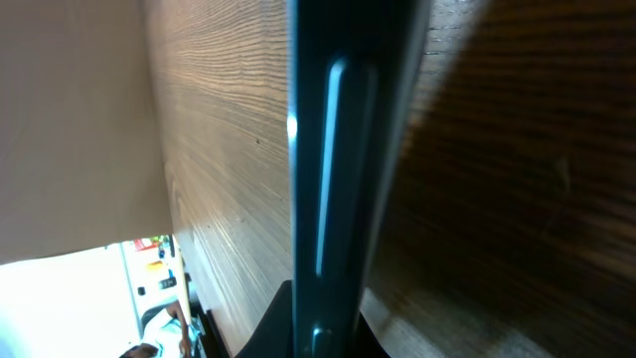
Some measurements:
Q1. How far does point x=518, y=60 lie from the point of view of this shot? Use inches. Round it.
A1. 3 in.

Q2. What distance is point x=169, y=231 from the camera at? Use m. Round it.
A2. 0.86 m.

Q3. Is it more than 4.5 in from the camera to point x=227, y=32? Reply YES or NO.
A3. YES.

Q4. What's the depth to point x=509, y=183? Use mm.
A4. 73 mm.

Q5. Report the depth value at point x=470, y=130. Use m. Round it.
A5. 0.08 m.

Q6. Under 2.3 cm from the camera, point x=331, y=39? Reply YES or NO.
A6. NO.

